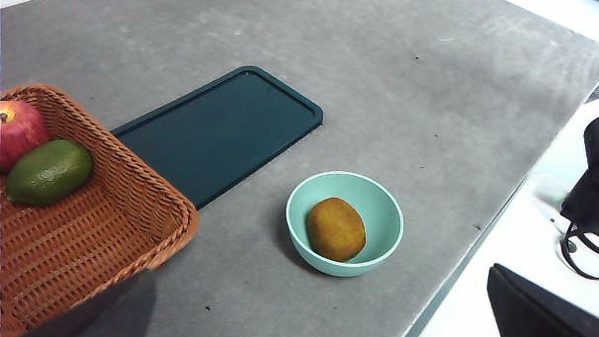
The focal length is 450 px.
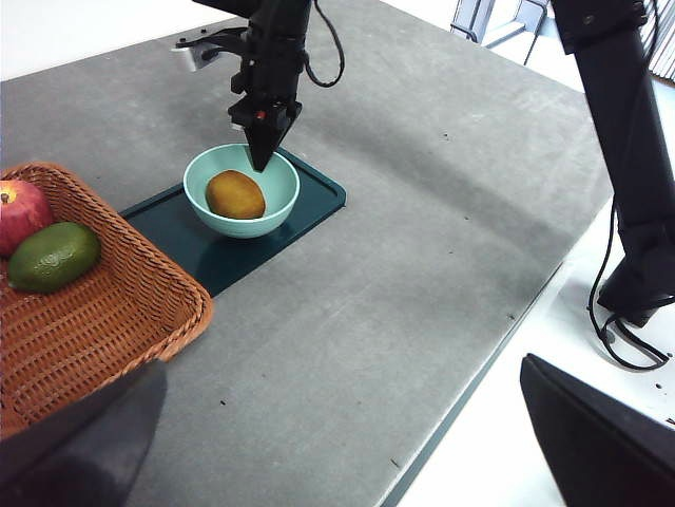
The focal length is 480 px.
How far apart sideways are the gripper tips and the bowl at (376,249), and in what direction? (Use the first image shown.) Probably 5.3cm to the right.
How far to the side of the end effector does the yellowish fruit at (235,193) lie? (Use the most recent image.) Looks like 12.4cm to the left.
